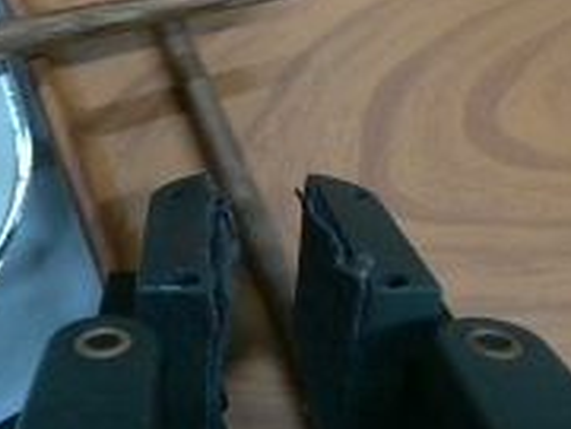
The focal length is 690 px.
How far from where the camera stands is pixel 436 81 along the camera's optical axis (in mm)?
144

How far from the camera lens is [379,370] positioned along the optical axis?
79mm

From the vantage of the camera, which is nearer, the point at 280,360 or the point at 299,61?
the point at 280,360

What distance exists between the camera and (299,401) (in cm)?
11.3

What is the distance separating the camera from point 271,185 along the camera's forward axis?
0.124 m

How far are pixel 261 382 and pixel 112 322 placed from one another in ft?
0.147

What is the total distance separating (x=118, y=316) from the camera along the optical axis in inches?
2.87

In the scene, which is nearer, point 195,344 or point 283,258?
point 195,344

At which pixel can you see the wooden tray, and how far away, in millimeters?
(550, 71), 154 millimeters

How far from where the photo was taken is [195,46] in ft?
0.422

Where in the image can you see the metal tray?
[11, 150]

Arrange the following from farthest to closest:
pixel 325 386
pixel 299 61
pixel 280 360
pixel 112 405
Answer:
pixel 299 61 > pixel 280 360 > pixel 325 386 > pixel 112 405

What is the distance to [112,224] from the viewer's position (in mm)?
112

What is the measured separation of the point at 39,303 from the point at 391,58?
0.275ft

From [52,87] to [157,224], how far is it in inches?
1.76

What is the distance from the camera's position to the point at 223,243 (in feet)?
0.298

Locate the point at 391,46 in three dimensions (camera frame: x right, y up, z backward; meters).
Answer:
(0.021, 0.034, -0.144)

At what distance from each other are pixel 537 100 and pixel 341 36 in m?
0.044

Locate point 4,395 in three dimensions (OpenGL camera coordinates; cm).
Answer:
(-4.3, -2.8, -10.1)
